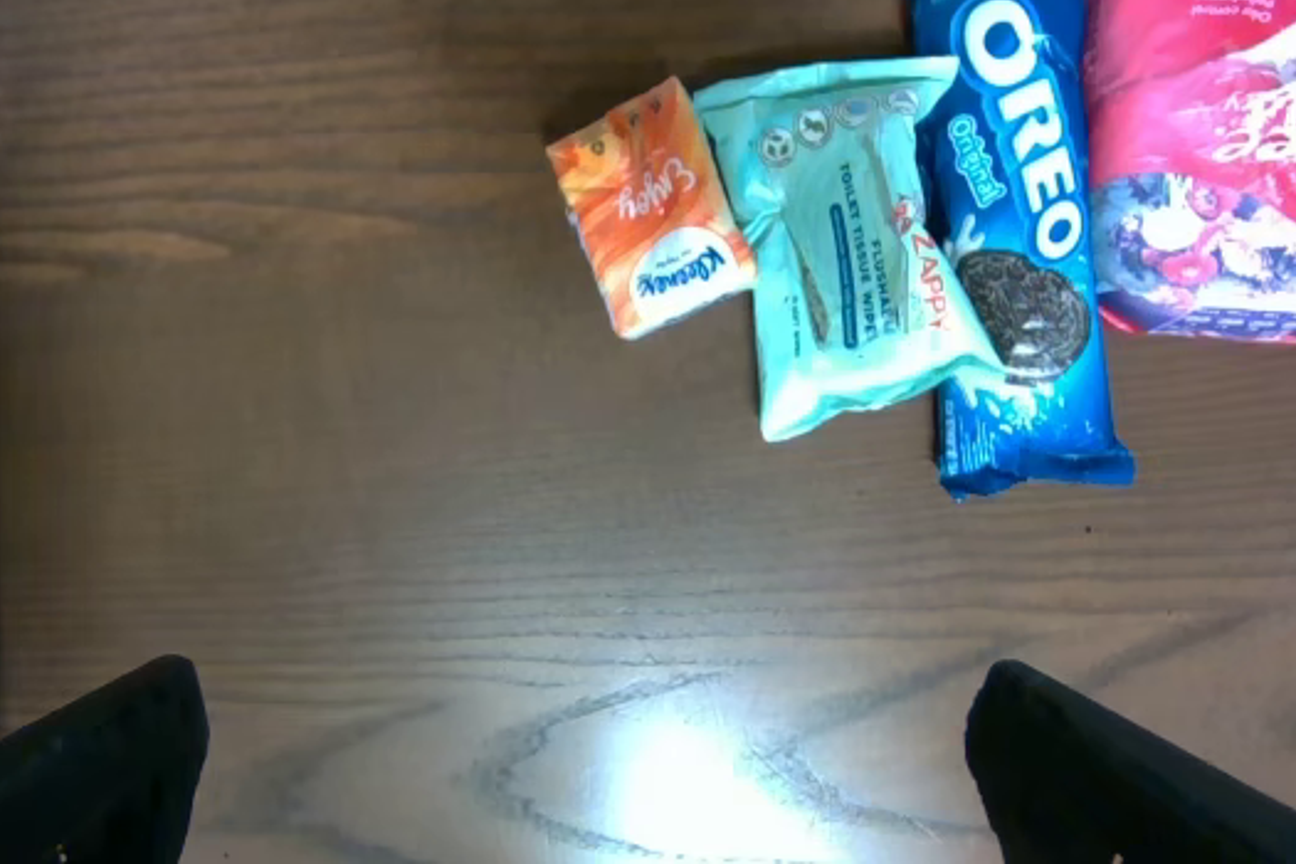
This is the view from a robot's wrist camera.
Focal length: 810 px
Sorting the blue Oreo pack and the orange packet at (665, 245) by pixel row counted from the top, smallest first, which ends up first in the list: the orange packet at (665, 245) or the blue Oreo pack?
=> the orange packet
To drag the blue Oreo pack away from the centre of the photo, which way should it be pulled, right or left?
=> right
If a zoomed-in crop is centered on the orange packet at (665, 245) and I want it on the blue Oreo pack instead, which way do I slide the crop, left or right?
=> right
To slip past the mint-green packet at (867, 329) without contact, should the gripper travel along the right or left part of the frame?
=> left
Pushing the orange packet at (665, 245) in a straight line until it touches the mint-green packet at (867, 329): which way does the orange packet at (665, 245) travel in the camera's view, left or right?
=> right
